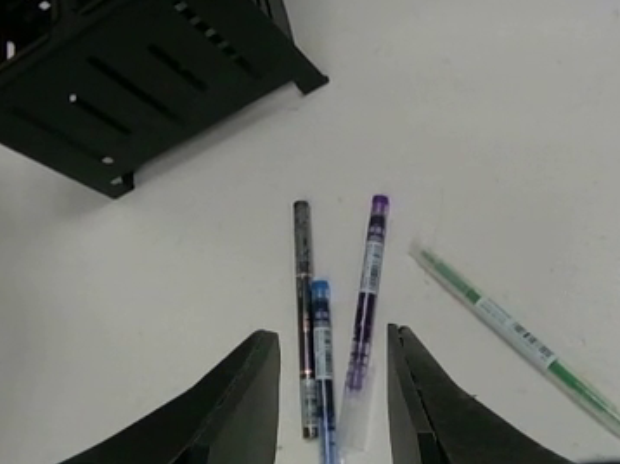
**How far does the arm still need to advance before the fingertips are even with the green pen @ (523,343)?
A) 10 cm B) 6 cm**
A

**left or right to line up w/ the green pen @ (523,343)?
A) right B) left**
A

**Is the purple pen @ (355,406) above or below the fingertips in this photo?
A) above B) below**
B

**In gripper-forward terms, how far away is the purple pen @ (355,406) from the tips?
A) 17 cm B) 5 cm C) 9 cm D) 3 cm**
C

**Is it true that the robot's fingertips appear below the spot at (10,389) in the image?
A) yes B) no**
B

